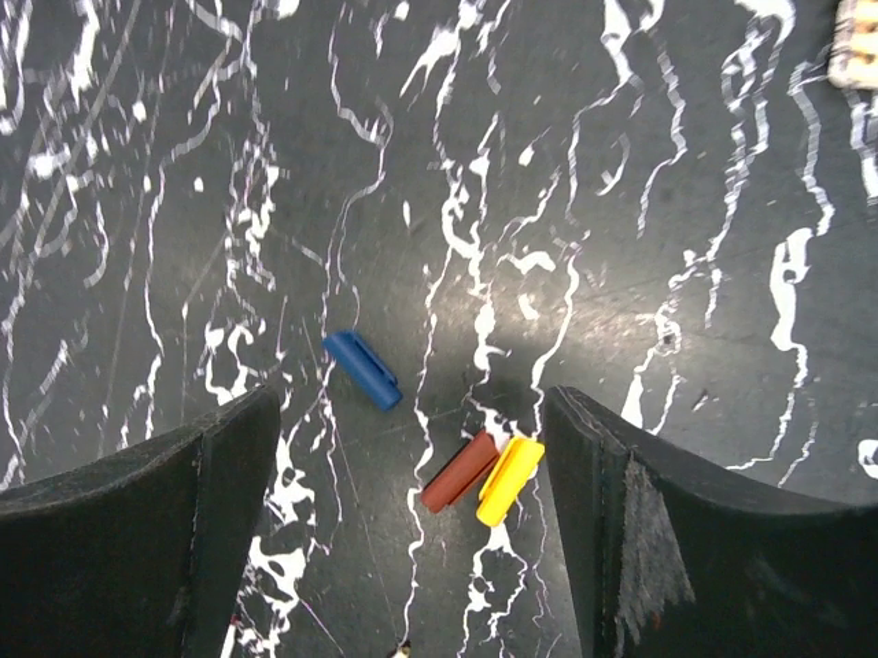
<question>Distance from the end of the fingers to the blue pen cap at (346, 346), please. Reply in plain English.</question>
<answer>Right now, the blue pen cap at (346, 346) is 9.5 centimetres from the gripper tips.</answer>
